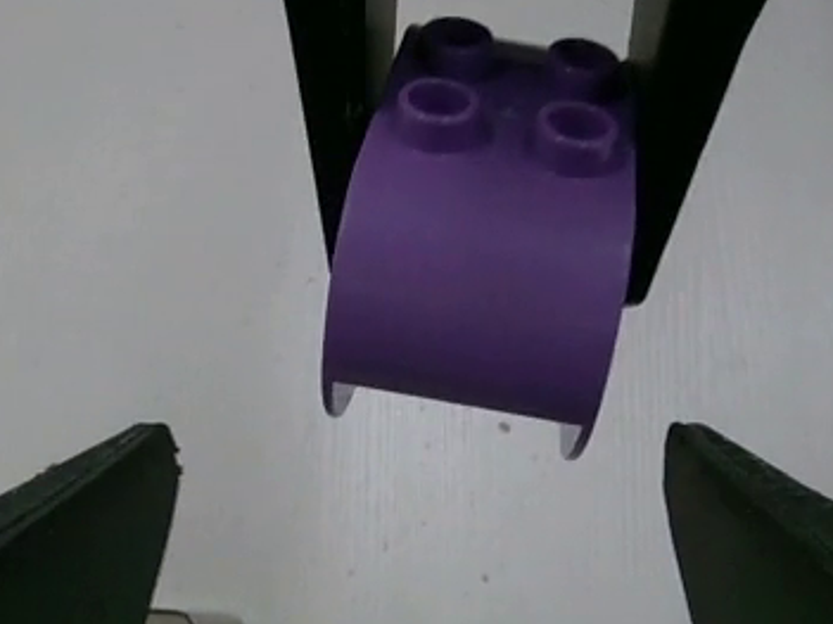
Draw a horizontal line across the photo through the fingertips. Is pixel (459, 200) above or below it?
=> above
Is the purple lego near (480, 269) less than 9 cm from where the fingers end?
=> yes
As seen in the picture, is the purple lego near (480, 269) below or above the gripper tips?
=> above
